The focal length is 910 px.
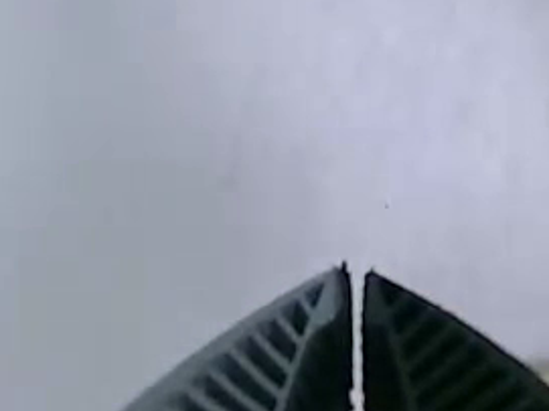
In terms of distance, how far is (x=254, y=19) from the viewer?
224 millimetres

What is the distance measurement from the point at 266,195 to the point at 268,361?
110 mm

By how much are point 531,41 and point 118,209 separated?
0.354 ft

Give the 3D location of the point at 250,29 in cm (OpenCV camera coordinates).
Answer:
(-0.6, -4.3, 22.4)

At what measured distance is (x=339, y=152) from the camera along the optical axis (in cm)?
21.3

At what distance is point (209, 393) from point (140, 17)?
5.91 inches

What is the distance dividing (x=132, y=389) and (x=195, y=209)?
44 mm

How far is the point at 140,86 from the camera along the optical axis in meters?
0.23

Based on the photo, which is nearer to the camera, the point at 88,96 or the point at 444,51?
the point at 444,51

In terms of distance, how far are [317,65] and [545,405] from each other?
132 mm

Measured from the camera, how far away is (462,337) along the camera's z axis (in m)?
0.11

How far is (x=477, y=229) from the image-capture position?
199 millimetres

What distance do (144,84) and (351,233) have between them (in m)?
0.07

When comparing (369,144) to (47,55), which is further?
(47,55)

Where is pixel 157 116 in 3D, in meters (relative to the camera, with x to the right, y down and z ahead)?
(-0.029, -0.022, 0.232)

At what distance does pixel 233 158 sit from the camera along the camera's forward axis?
0.22 m

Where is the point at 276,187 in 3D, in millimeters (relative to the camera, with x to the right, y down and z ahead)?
(0, -4, 218)

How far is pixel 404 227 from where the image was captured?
0.20 m

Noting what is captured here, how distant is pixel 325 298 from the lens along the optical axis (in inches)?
4.86

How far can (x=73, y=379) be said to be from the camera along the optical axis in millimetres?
233
